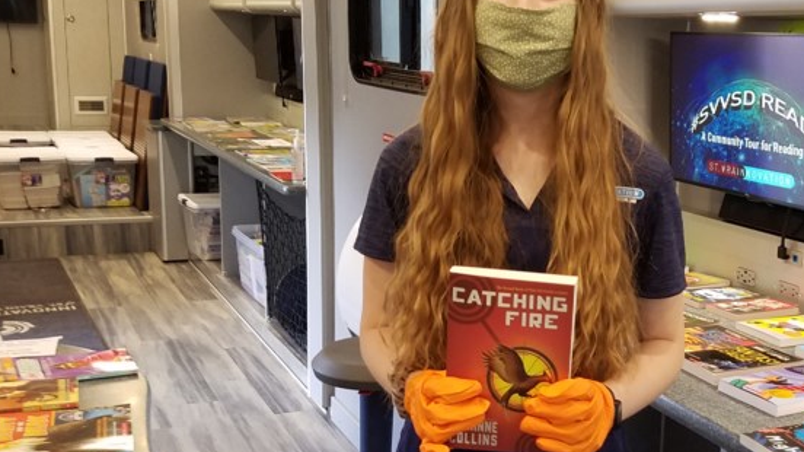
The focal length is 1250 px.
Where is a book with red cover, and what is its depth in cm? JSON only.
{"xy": [509, 344], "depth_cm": 121.0}
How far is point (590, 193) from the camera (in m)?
1.239
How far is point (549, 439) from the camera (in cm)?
119.9
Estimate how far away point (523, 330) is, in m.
1.202
